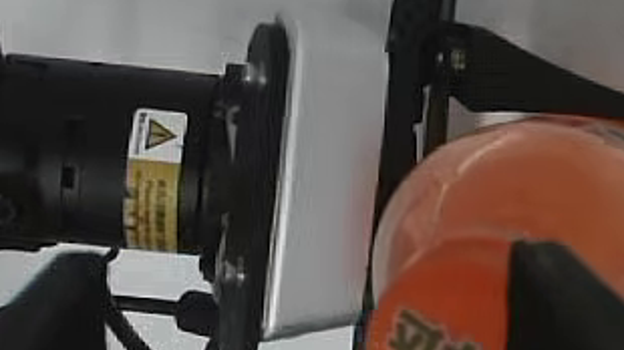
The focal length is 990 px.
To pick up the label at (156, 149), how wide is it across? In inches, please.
Just about 0.6in.

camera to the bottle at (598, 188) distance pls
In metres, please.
Approximately 0.176m.

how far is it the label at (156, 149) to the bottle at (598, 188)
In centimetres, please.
13.2cm or so.

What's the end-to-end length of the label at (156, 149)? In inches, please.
About 1.6in, I think.

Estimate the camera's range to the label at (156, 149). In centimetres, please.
About 26.8cm from the camera.

